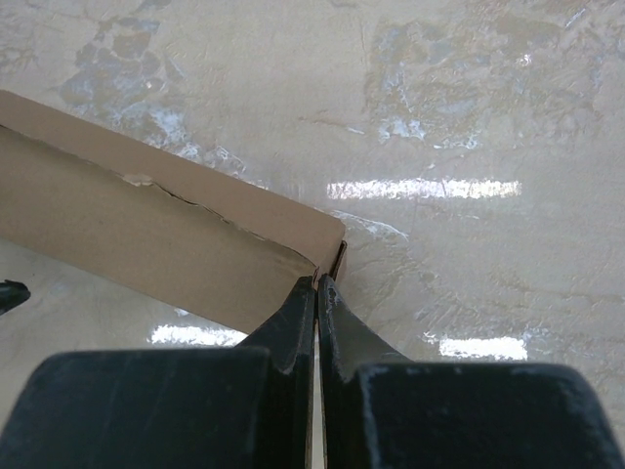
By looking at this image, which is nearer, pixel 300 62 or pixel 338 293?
pixel 338 293

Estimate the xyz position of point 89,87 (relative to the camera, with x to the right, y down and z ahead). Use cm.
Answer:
(-16.9, -11.2, 27.8)

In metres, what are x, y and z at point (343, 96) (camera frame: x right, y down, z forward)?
(0.015, -0.095, 0.252)

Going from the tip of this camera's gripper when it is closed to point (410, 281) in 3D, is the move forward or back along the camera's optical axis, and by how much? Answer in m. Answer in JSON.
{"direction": "forward", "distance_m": 0.094}

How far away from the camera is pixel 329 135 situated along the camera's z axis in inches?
9.94

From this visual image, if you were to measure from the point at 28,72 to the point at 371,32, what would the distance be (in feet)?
0.838

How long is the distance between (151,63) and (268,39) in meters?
0.086

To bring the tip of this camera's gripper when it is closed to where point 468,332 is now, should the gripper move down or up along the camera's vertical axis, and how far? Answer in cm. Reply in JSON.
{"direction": "down", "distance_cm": 4.0}

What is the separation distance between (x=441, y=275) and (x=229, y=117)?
0.577 feet

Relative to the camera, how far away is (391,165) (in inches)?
9.71

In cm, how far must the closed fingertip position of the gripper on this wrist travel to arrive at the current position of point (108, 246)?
9.7

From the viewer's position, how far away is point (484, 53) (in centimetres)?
24.0

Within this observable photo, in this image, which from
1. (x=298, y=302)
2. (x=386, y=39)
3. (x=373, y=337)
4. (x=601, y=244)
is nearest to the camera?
(x=373, y=337)

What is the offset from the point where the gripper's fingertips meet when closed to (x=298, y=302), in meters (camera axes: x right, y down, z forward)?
(-0.005, 0.000, -0.036)

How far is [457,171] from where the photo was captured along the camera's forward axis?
241 mm

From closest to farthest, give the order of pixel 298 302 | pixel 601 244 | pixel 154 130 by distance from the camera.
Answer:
pixel 298 302 → pixel 601 244 → pixel 154 130

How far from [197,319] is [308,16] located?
0.718 ft

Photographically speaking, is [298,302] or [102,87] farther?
[102,87]

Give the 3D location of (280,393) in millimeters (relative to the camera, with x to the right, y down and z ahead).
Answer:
(-5, 18, 45)

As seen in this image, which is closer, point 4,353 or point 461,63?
point 461,63

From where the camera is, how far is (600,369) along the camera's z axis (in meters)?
0.227

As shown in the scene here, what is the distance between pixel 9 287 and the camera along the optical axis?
170mm

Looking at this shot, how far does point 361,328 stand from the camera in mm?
93

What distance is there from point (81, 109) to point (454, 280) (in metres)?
0.289

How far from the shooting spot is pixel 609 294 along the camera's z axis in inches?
8.94

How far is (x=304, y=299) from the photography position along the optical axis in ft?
0.383

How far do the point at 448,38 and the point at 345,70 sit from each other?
2.69 inches
